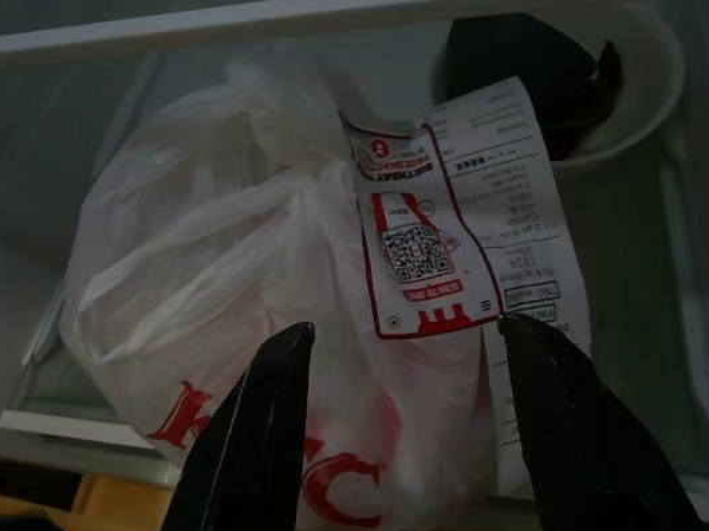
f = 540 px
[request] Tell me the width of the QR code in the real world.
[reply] 2.5 cm.
